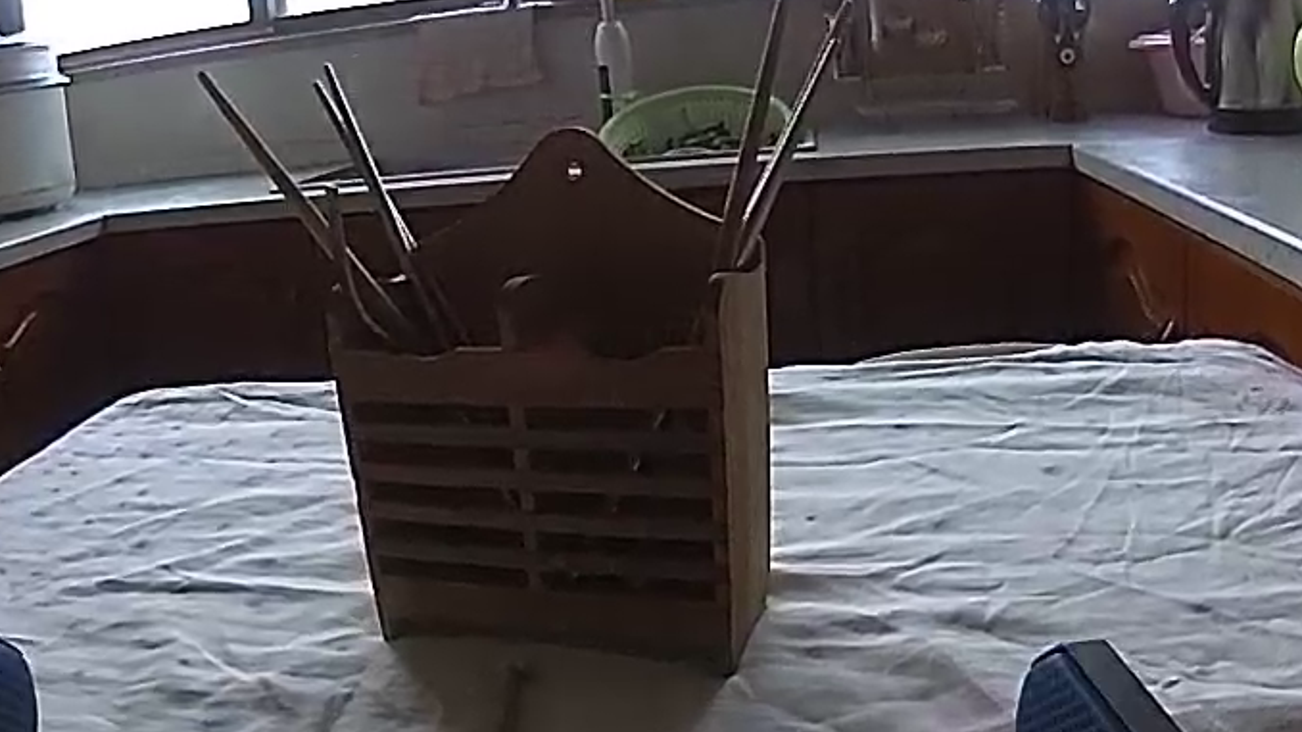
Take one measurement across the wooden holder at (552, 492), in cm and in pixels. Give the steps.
Real size ≈ 18.8 cm
Edge pixels: (550, 137), (550, 640)
Size in pixels = 640 − 137 = 503 px
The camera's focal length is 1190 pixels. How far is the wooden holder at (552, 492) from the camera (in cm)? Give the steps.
Depth = focal length × real size / size in pixels = 1190 × 18.8 / 503 = 44.5 cm
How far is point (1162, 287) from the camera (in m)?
1.060
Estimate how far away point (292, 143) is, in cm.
227.1
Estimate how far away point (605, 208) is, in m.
0.440
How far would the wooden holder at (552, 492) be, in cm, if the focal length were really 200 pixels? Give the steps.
Depth = focal length × real size / size in pixels = 200 × 18.8 / 503 = 7.5 cm
